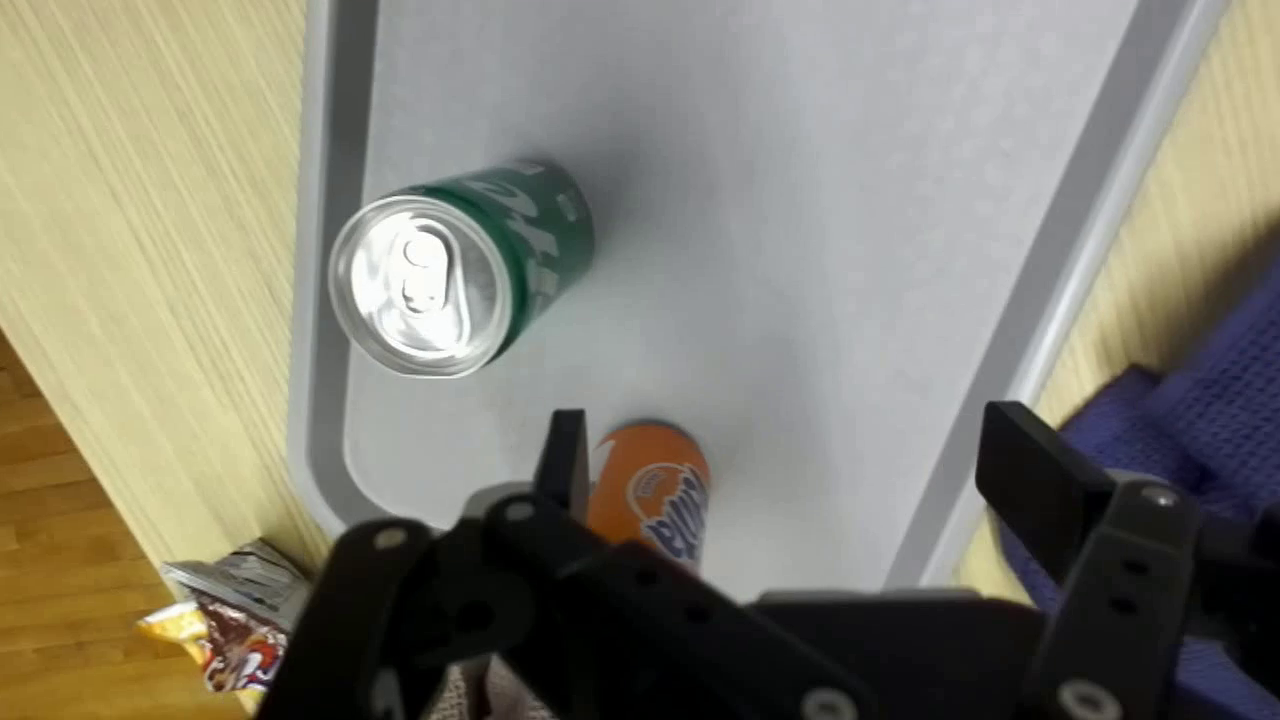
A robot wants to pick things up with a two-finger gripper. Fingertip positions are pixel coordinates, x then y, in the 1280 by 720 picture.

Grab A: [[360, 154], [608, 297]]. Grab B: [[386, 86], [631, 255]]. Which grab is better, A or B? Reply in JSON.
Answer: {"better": "A", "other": "slips"}

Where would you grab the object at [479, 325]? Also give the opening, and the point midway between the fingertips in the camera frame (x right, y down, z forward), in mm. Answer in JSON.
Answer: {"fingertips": [[391, 159], [527, 366]], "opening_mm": 77, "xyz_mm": [-59, -27, 233]}

